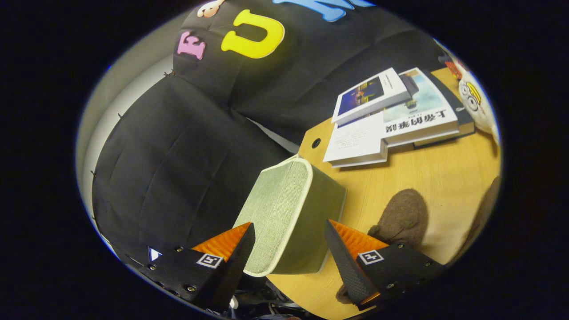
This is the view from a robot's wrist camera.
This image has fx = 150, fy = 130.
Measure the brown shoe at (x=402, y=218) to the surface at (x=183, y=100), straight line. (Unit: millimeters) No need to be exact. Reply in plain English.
I get 1312mm.
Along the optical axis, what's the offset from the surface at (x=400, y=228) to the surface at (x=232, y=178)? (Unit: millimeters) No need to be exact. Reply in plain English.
Something like 754mm.
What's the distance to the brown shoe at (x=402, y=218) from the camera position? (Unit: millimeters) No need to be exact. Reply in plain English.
133mm.
